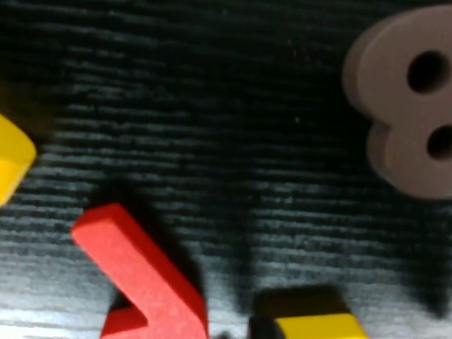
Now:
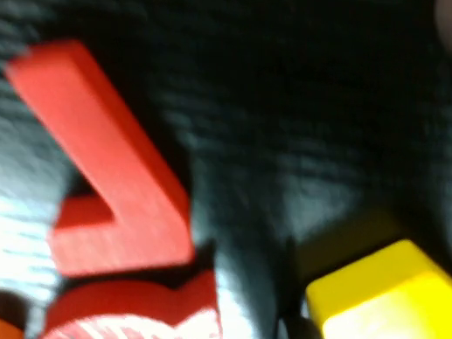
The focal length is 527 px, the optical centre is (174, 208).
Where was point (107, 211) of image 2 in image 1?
[142, 317]
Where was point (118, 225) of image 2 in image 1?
[150, 327]
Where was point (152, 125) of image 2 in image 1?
[170, 251]
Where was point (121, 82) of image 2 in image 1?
[146, 224]
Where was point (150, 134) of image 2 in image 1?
[170, 258]
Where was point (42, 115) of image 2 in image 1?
[94, 255]
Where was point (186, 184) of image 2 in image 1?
[200, 290]
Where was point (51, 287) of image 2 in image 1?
out of view
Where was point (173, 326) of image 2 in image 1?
out of view
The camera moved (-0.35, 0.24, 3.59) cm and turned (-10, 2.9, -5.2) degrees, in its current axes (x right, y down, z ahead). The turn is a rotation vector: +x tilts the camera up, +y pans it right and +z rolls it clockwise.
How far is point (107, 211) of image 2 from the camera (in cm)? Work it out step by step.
Match in image 1: (142, 317)
Lens distortion: small
Without the rotation = (142, 317) rotated by (10, -2.9, 5.2) degrees = (111, 219)
Parallax in y = 219 - 211 = 8 px, too small to triangulate
Depth by eye ~ 9.5 cm
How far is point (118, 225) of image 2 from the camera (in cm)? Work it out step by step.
Match in image 1: (150, 327)
Lens distortion: small
Without the rotation = (150, 327) rotated by (10, -2.9, 5.2) degrees = (118, 230)
Parallax in y = 230 - 225 = 5 px, too small to triangulate
Depth by eye ~ 9.3 cm
